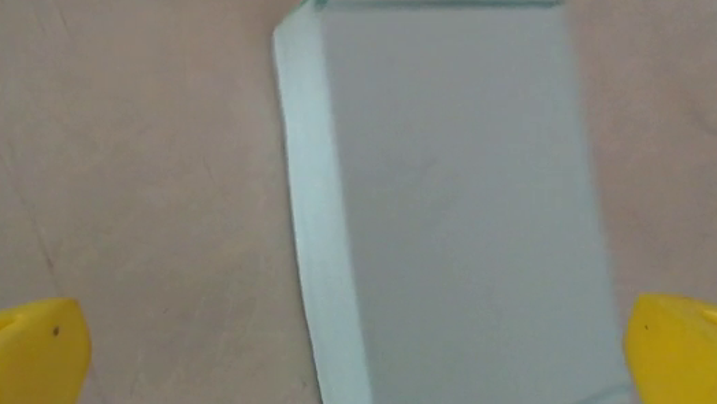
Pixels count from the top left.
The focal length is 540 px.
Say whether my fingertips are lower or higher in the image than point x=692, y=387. higher
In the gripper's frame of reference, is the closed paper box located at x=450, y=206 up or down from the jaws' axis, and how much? down 1.0 in
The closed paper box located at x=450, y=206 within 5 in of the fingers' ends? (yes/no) yes
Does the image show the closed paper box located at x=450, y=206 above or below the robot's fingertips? above
